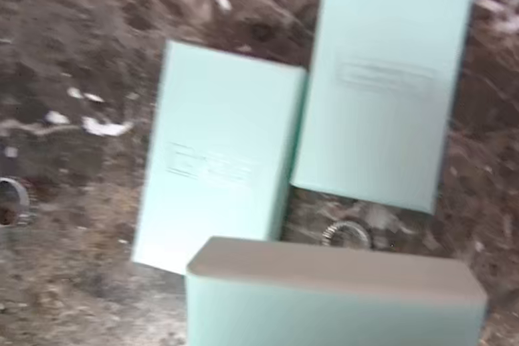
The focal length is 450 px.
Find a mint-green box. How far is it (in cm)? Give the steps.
Position in the image: (228, 105)
Opposite edges: (148, 153), (287, 175)
Apparent size = sqrt((287 - 148)^2 + (175 - 153)^2) = 141 px
True size ≈ 5.3 cm
Depth = focal length * true size / apparent size = 450 * 5.3 / 141 = 16.9 cm
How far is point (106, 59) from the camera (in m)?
0.199
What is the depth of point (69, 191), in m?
0.205
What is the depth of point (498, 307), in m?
0.186
